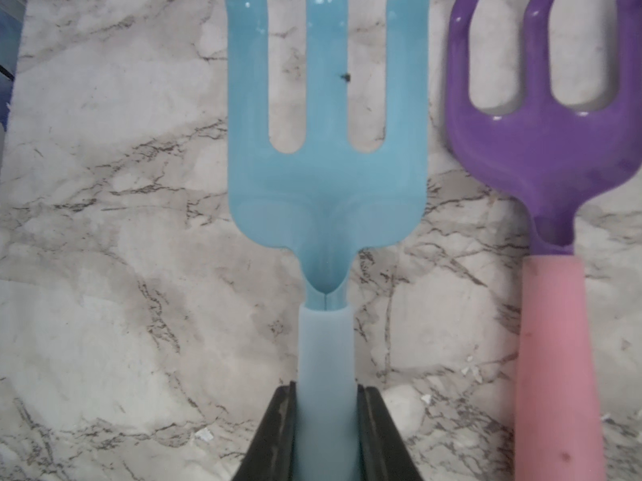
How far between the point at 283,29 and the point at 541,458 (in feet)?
0.664

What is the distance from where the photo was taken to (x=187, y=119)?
0.148 meters

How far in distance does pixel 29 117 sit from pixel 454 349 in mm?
272

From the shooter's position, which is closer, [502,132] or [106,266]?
[502,132]

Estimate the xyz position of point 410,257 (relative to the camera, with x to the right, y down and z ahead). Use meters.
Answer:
(0.040, 0.007, 0.118)

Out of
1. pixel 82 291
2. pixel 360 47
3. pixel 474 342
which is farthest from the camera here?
pixel 82 291

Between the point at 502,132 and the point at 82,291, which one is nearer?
the point at 502,132

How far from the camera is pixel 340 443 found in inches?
2.86

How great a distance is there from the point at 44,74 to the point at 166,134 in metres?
0.101

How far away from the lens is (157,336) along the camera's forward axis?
5.53 inches

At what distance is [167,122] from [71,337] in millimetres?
125

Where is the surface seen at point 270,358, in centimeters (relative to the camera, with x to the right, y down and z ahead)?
(-2.4, 5.3, 12.7)

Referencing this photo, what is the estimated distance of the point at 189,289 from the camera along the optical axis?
139 millimetres

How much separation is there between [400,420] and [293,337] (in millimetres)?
57

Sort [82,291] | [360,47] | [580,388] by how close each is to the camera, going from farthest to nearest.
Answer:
[82,291] > [360,47] > [580,388]

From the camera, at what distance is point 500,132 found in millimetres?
111

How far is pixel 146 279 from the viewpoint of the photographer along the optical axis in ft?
0.474

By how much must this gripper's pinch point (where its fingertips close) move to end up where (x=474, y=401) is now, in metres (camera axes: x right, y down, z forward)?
(0.062, 0.010, 0.014)

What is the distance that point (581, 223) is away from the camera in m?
0.107

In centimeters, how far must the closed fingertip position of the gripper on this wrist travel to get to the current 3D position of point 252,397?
5.0

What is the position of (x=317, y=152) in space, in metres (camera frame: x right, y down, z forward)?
(-0.001, -0.028, 0.091)

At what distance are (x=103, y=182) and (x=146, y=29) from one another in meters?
0.087

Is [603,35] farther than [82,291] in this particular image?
No

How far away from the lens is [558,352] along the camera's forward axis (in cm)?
9.1

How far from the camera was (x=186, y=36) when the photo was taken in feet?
0.502

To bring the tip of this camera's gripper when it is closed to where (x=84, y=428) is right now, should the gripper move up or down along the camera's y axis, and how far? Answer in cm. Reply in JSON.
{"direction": "down", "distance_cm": 4.3}

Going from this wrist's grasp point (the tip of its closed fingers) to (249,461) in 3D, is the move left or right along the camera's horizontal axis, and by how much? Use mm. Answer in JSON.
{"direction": "left", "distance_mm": 17}
